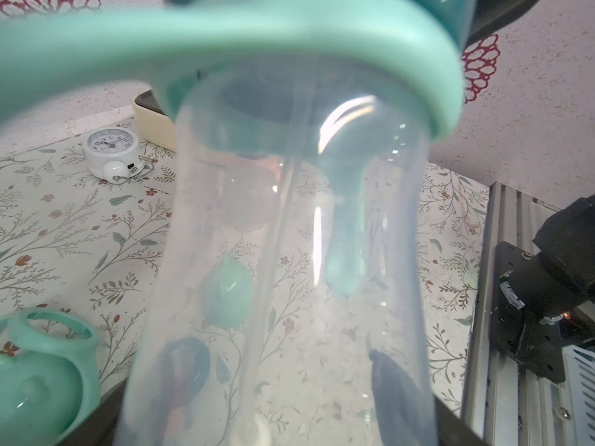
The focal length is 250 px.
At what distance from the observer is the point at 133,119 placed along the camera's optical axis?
1.654 ft

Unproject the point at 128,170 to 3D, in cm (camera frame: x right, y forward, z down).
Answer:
(-26.8, 37.3, -7.8)

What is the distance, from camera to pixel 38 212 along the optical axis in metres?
0.315

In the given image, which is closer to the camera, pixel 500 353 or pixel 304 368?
pixel 304 368

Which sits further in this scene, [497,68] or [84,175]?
[497,68]

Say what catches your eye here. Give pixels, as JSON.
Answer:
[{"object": "clear bottle", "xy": [285, 251]}]

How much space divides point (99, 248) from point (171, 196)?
0.120m

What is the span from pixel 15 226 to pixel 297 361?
39.2 centimetres

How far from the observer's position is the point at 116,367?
0.226 metres

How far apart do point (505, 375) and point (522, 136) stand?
46.4 cm

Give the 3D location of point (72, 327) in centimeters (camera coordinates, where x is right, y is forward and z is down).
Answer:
(-22.8, 23.5, 9.9)

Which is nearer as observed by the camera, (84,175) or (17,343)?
(17,343)

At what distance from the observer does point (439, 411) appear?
7.4 centimetres

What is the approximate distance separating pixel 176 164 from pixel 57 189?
0.174m

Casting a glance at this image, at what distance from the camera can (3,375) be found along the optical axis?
164 mm

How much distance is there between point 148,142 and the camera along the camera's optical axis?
46.1cm

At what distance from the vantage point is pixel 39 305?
24.4cm

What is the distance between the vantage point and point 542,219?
20.91 inches
